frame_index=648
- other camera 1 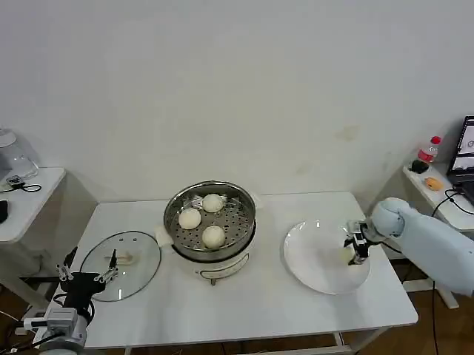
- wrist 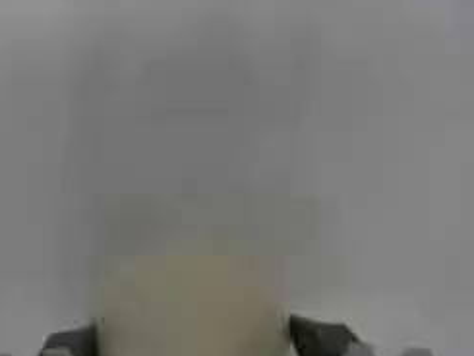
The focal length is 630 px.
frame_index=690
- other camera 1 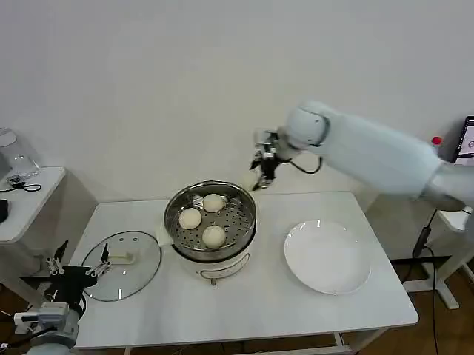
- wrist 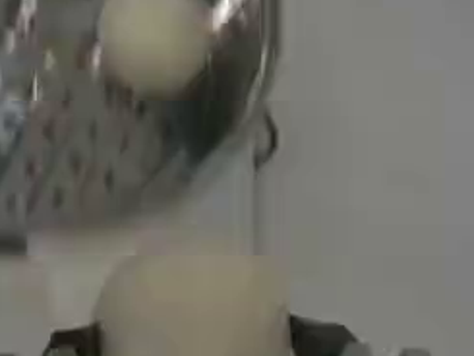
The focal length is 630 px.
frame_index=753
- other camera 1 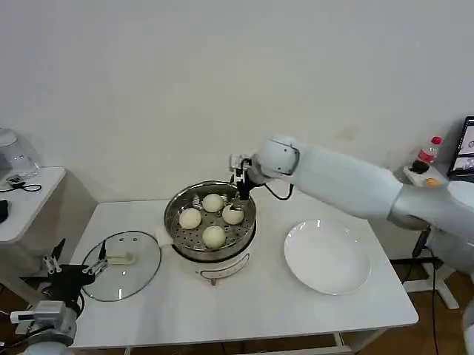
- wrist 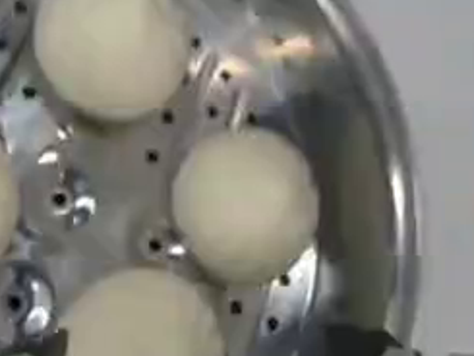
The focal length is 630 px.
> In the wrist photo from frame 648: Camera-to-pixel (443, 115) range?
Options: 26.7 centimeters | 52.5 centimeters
26.7 centimeters
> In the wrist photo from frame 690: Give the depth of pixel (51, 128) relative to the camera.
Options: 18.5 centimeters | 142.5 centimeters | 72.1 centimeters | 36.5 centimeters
36.5 centimeters
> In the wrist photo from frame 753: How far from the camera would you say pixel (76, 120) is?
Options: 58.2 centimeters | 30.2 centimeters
30.2 centimeters
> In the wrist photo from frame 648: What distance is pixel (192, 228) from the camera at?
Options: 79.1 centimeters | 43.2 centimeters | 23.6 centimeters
23.6 centimeters
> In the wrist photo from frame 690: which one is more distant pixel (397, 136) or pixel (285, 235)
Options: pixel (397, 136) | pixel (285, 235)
pixel (397, 136)
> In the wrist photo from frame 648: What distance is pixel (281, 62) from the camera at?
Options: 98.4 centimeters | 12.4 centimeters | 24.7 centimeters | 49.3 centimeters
24.7 centimeters
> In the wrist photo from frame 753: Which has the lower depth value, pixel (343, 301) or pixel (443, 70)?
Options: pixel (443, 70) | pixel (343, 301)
pixel (343, 301)
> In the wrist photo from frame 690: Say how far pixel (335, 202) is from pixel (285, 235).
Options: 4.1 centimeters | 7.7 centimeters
7.7 centimeters
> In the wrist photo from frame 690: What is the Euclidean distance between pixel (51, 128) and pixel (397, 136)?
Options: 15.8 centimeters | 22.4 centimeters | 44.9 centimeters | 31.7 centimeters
44.9 centimeters
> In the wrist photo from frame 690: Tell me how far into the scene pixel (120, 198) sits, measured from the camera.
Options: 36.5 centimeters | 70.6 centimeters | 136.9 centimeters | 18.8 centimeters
36.5 centimeters
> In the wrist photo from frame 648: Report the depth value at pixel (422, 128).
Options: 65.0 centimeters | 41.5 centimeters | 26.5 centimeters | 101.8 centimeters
26.5 centimeters
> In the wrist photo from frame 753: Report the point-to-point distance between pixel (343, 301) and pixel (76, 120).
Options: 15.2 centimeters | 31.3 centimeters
15.2 centimeters
